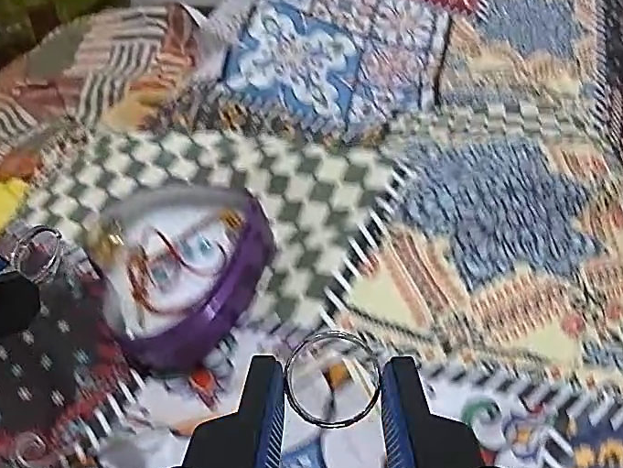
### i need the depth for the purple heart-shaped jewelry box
11.0 inches

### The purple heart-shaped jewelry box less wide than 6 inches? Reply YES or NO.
YES

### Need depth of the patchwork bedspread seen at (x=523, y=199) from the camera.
12.0 inches

